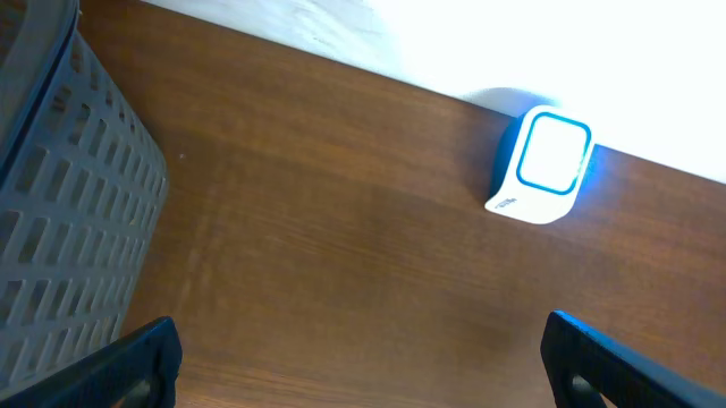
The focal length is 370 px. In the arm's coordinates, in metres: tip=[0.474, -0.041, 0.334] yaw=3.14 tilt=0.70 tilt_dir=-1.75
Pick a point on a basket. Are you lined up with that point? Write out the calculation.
Basket: at (84, 186)
Going straight down, the gripper lands at: (319, 301)
Offset right in the image ~ -0.171 m
Offset up in the image ~ 0.080 m
Image right, in the arm's axes = (cos(yaw), sin(yaw)) = (cos(3.14), sin(3.14)) = (-1.000, 0.002)
Image up, in the arm's axes = (-sin(yaw), cos(yaw)) = (-0.002, -1.000)
Move = offset right * image right + offset up * image up = -0.171 * (-1.000, 0.002) + 0.080 * (-0.002, -1.000) = (0.171, -0.080) m
Target = tip + move = (0.474, -0.041) + (0.171, -0.080) = (0.645, -0.121) m
Distance to move = sqrt(0.171**2 + (-0.080)**2) = 0.189 m
Lined up (within 0.02 m)? 0.189 >= 0.02, so no
